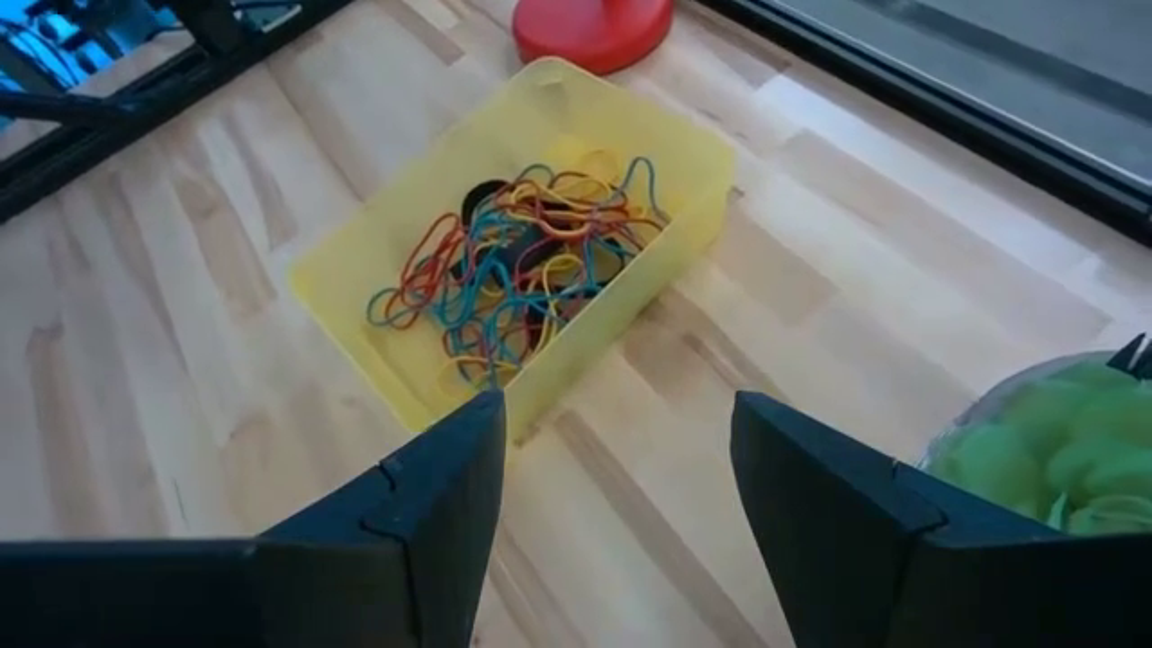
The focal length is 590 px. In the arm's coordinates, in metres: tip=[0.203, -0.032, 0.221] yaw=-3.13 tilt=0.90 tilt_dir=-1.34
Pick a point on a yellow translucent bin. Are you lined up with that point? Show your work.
Yellow translucent bin: pixel (389, 335)
Going straight down, the gripper lands at: (713, 569)
Error right in the image ≈ -0.211 m
Error up in the image ≈ 0.163 m
Image right, in the arm's axes = (cos(yaw), sin(yaw)) = (cos(-3.13), sin(-3.13)) = (-1.000, -0.012)
Image up, in the arm's axes = (-sin(yaw), cos(yaw)) = (0.012, -1.000)
Move = error right × image right + error up × image up = -0.211 × (-1.000, -0.012) + 0.163 × (0.012, -1.000) = (0.213, -0.160) m
New position = tip + move = (0.203, -0.032) + (0.213, -0.160) = (0.416, -0.192) m
Length of the move = √(0.213² + (-0.160)²) = 0.266 m
Lined up (within 0.02 m)? 0.266 ≥ 0.02, so no
